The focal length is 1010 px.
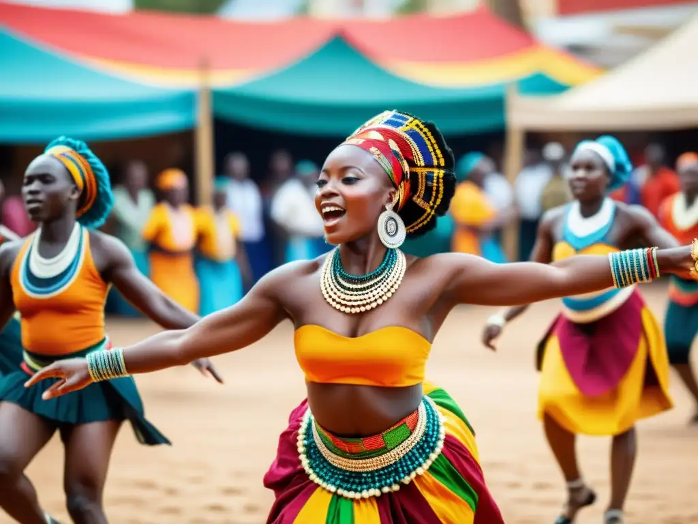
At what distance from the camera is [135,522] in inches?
227

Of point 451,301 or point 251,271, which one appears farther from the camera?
point 251,271

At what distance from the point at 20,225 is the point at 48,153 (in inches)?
350

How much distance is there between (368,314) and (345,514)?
26.3 inches

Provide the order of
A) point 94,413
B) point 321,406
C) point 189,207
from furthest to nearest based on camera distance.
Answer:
point 189,207, point 94,413, point 321,406

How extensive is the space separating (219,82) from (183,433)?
901 cm

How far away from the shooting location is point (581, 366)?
546 centimetres

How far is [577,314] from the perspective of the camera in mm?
5500

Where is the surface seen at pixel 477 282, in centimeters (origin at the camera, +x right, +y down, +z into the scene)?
(43, 7, 338)

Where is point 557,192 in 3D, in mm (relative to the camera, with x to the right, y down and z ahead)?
(3350, -1113, 16172)

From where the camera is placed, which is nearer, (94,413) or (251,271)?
(94,413)

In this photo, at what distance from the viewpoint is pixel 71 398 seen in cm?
447

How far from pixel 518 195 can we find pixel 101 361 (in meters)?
13.5

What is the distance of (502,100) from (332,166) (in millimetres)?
12709

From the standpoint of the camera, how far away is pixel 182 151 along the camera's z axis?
624 inches

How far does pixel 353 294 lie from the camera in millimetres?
3375

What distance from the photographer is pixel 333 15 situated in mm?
42750

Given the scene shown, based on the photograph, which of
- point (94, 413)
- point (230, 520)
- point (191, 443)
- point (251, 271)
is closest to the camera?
point (94, 413)

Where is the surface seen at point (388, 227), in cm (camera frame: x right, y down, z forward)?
(13, -12, 338)

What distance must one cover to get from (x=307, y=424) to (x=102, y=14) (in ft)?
50.5

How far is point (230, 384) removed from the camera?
10.2 metres

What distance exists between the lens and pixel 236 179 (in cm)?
1461

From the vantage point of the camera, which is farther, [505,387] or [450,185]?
[505,387]
